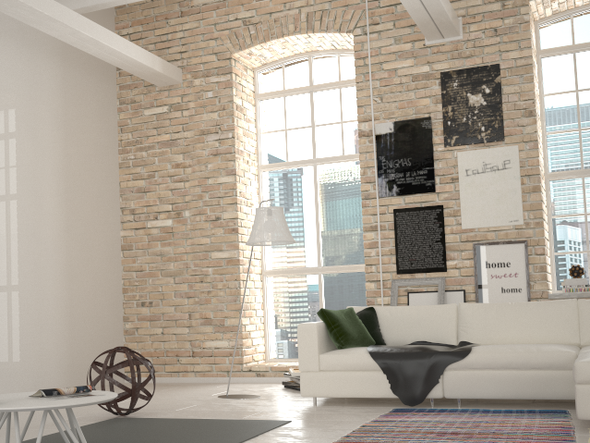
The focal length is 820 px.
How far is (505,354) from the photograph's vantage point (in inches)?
243

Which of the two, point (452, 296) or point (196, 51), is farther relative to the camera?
point (196, 51)

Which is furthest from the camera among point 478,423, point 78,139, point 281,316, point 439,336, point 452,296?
point 281,316

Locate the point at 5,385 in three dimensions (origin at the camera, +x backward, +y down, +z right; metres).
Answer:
(-7.62, 1.56, -2.77)

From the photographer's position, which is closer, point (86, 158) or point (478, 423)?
point (478, 423)

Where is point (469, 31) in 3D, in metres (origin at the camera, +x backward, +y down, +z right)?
(-8.60, -1.92, 1.76)

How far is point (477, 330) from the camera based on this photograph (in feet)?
22.8

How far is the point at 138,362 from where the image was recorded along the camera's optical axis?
6271 millimetres

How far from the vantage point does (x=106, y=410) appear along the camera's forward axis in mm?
6245

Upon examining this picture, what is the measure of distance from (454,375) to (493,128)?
3.10m

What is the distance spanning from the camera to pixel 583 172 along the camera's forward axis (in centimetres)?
873

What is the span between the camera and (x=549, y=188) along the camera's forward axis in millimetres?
8849

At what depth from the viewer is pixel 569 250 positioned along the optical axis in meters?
8.75

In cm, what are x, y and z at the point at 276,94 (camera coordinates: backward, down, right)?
(-998, -152, -23)

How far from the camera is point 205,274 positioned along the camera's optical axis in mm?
9385

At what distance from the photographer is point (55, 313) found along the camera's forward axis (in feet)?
27.8

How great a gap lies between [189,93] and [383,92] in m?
2.31

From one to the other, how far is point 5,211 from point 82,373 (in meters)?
2.08

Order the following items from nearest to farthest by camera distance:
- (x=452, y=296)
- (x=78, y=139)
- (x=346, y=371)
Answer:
(x=346, y=371) → (x=452, y=296) → (x=78, y=139)

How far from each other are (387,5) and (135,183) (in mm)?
3529

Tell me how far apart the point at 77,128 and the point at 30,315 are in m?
2.27

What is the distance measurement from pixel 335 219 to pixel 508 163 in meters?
2.16

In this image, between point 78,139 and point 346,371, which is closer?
point 346,371
